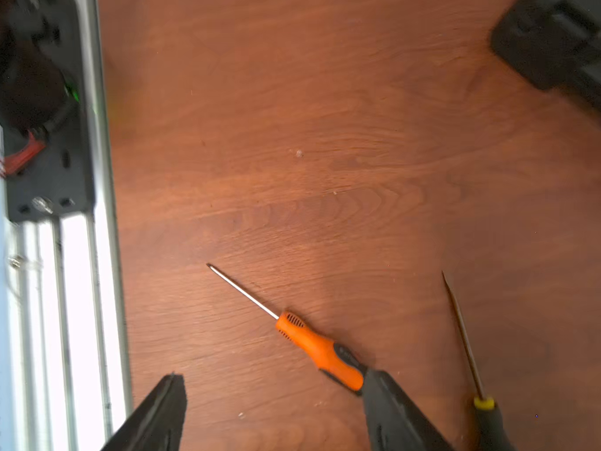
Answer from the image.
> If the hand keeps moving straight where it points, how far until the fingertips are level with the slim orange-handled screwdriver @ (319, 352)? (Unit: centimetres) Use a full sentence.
To be level with the slim orange-handled screwdriver @ (319, 352), the gripper must still advance 10.0 centimetres.
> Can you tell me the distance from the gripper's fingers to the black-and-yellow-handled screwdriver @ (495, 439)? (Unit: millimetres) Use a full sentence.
Distance from the claw tips to the black-and-yellow-handled screwdriver @ (495, 439) is estimated at 232 millimetres.
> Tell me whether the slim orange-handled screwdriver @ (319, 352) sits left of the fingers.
No
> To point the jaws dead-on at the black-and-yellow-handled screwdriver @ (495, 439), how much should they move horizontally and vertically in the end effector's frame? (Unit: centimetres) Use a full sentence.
The sideways and vertical offset from the gripper's axis to the black-and-yellow-handled screwdriver @ (495, 439) is 16.2 centimetres to the right and 14.9 centimetres down.
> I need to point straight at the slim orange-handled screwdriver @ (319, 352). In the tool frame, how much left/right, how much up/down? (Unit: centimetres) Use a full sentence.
The sideways and vertical offset from the gripper's axis to the slim orange-handled screwdriver @ (319, 352) is 2.8 centimetres to the right and 9.5 centimetres down.
